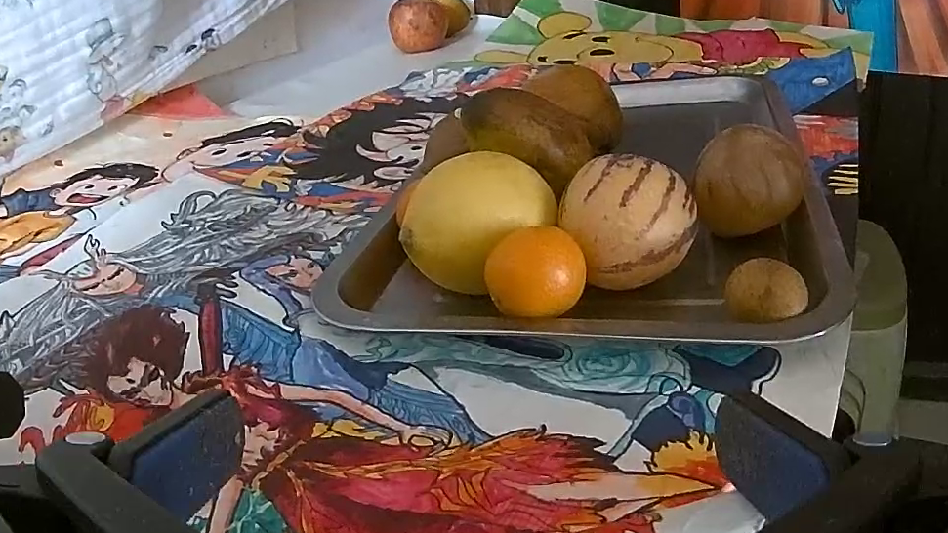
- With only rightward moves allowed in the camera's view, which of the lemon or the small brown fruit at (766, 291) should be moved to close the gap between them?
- The lemon.
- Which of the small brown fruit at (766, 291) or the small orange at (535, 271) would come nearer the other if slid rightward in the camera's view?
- The small orange.
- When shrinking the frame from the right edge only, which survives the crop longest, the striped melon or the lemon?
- The lemon.
